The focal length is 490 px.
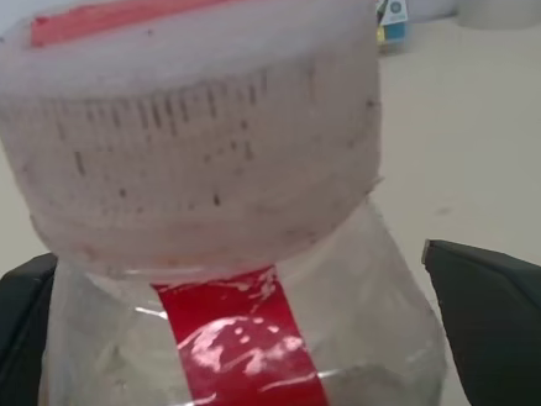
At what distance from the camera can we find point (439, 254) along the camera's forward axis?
0.098 metres

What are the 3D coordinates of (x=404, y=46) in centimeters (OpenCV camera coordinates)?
(12.8, -15.1, 48.2)

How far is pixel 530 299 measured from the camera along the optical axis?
0.073 metres

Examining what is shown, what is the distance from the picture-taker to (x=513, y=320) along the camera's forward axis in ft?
0.249

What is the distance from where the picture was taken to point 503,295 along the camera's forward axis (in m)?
0.078

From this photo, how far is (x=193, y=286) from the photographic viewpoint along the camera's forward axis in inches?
2.46

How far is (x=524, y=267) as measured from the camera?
80 mm

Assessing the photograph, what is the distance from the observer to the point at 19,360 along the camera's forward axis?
0.061 metres

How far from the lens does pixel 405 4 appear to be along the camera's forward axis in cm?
45.0

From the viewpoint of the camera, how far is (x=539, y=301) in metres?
0.073
